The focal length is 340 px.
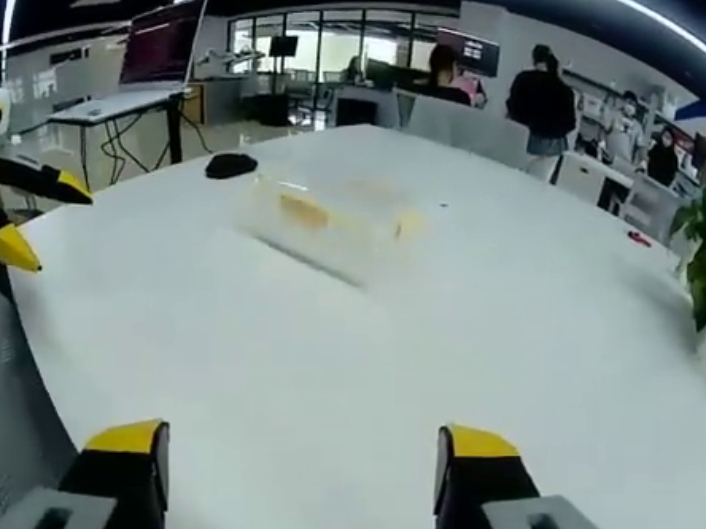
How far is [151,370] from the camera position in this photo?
21.1cm

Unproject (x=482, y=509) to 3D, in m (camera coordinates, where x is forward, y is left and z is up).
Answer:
(0.056, -0.032, -0.054)

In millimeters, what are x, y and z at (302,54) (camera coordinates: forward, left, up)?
(4373, 643, 3218)

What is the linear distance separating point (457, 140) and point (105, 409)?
1.199m

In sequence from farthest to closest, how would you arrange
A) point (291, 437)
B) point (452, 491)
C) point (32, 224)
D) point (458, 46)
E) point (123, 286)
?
point (458, 46), point (32, 224), point (123, 286), point (291, 437), point (452, 491)

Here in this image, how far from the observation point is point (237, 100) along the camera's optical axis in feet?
13.368

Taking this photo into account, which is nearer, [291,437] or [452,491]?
[452,491]

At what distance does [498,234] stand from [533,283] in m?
0.129

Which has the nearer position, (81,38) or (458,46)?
(458,46)

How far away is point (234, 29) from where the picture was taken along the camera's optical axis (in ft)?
14.798

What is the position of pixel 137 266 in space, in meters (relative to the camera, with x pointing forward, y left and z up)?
(0.312, 0.234, -0.002)

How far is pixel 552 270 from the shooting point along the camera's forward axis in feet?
1.422

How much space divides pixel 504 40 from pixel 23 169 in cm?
485.7

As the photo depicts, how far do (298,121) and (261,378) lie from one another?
466.6 centimetres

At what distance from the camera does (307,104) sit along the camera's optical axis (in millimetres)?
4399

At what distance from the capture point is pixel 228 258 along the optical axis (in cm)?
34.8

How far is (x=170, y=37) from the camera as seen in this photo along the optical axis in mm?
573

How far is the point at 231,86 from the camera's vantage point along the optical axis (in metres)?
3.914

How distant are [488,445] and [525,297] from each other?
32.6 cm

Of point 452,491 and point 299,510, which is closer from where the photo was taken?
point 452,491

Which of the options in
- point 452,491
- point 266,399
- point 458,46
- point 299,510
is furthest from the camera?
point 458,46

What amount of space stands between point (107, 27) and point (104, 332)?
5.700m

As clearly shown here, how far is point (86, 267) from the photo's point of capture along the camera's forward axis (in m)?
0.292
